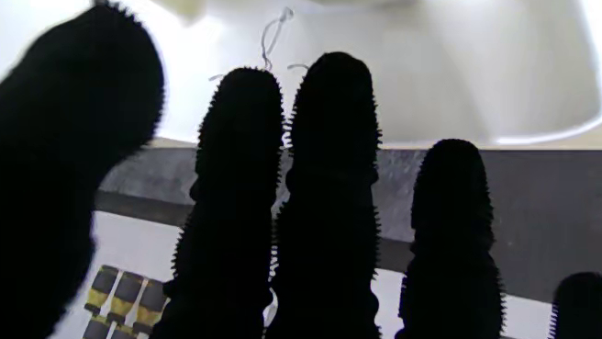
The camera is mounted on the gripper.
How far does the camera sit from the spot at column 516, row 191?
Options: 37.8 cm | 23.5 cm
37.8 cm
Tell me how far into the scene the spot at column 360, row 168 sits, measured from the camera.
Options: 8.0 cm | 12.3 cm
12.3 cm
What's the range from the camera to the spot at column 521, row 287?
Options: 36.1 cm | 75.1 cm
36.1 cm
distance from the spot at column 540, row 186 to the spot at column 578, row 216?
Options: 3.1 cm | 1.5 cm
3.1 cm
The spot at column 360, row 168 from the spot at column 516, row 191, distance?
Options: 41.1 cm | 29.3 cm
29.3 cm
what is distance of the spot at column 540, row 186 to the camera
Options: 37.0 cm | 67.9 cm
37.0 cm
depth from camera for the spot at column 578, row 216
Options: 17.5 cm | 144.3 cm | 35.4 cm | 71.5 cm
35.4 cm
